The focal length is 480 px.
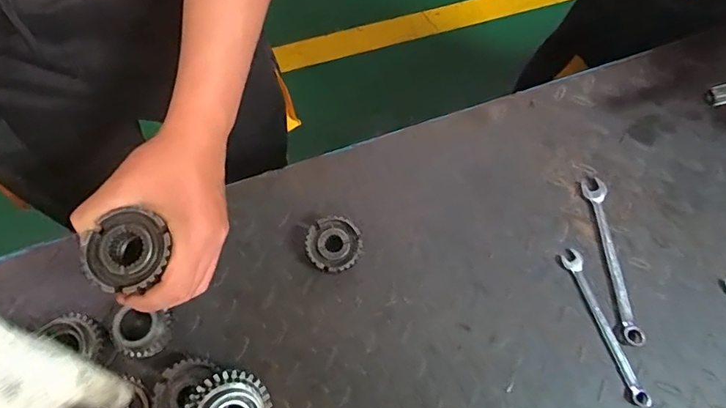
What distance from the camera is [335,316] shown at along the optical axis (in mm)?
494

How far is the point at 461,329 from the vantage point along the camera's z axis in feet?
1.614

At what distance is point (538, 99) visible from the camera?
1.907ft

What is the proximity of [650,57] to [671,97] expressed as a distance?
0.063 metres

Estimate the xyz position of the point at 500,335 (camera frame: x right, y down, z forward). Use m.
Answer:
(0.138, 0.133, 0.492)

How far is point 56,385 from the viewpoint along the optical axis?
0.343 metres

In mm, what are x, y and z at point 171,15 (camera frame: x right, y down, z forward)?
(-181, -178, 449)

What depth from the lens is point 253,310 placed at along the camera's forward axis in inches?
19.27

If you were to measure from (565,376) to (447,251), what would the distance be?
0.541 ft

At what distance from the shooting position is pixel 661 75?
1.967 ft

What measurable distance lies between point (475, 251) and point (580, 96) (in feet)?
0.783

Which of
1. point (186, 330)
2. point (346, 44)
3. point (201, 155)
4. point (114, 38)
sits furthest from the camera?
point (346, 44)

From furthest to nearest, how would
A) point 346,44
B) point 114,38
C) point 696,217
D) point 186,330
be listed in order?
point 346,44 > point 696,217 > point 186,330 > point 114,38

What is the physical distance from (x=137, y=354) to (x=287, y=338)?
0.141 metres

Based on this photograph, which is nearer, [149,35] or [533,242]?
[149,35]

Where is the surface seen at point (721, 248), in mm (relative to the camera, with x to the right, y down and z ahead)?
(384, 48, 527)

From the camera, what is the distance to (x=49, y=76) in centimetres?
43.6

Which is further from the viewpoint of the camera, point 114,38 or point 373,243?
point 373,243

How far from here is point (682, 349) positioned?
492mm

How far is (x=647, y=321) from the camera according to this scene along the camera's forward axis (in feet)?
1.630

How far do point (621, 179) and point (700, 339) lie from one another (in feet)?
0.586

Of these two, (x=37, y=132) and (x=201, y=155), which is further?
(x=37, y=132)

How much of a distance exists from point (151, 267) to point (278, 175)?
23.8 cm
